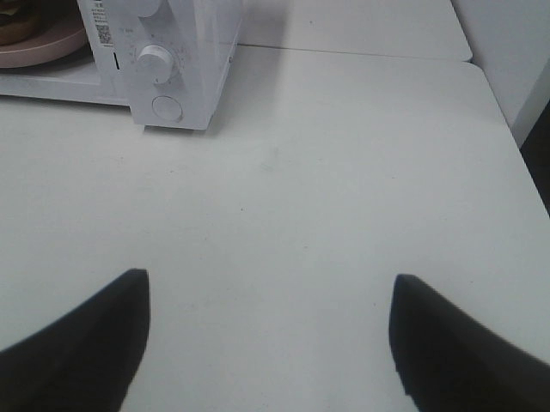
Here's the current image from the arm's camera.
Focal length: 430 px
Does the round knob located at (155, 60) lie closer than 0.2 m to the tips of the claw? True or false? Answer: false
